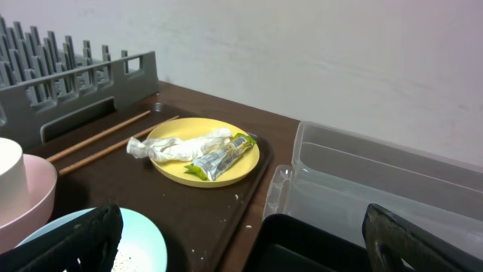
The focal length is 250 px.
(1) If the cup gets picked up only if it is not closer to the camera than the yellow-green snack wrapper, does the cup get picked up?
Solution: No.
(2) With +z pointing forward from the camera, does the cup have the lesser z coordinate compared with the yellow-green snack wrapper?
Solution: Yes.
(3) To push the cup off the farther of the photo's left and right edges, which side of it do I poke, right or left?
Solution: Left.
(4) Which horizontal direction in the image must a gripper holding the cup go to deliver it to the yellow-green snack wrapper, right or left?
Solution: Right.
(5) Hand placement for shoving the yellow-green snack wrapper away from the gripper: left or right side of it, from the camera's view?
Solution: Right.
